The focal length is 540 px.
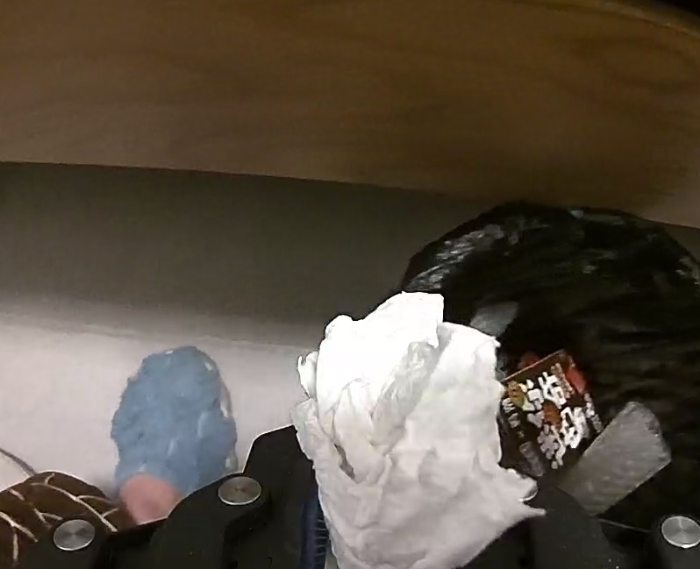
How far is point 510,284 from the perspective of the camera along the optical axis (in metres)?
0.366

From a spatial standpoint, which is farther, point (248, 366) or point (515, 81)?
point (248, 366)

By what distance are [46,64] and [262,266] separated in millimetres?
356

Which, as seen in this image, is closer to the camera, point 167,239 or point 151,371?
point 151,371

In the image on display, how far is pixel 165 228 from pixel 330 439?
504mm

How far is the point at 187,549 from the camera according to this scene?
66 millimetres

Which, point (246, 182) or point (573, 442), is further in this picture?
point (246, 182)

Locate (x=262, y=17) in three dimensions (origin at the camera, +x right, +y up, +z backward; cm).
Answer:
(-3.2, 9.3, -17.1)

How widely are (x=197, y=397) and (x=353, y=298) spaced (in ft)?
0.597

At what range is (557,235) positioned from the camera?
11.69 inches

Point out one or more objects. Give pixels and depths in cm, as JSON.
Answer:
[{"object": "bin", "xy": [687, 292], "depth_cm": 30.6}, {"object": "crumpled tissue", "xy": [410, 450], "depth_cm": 7.7}, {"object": "brown wrapper", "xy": [546, 419], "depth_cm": 38.9}]

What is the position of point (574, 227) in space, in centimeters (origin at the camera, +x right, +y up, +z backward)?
(13.1, 3.3, -29.6)

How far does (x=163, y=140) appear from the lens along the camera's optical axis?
0.265 metres

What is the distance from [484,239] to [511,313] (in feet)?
0.454

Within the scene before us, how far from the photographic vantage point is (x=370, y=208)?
0.561 meters

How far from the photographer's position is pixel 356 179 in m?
0.294

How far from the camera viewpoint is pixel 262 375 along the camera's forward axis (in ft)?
1.693

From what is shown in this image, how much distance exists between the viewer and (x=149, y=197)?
1.804ft
